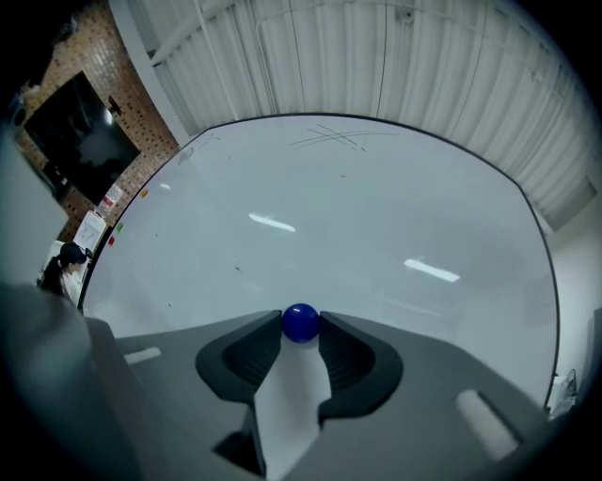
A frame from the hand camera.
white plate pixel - not found
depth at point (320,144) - 9.3 inches
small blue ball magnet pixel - (301,322)
